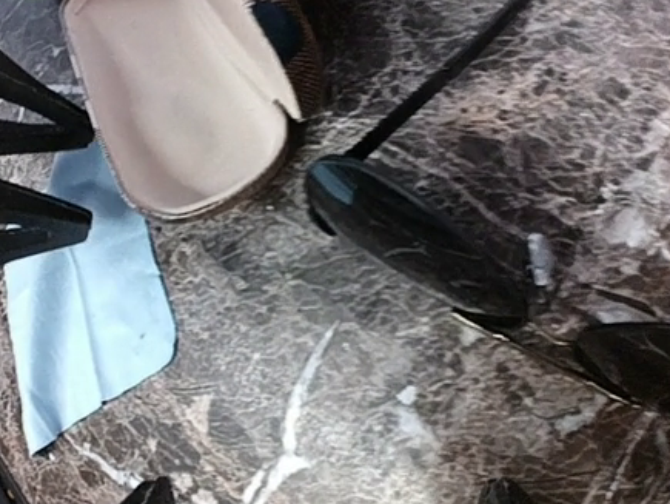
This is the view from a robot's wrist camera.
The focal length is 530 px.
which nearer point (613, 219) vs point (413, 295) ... Point (613, 219)
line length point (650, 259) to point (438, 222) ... 6.2cm
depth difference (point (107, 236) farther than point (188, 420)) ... 3.7cm
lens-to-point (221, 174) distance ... 17.3cm
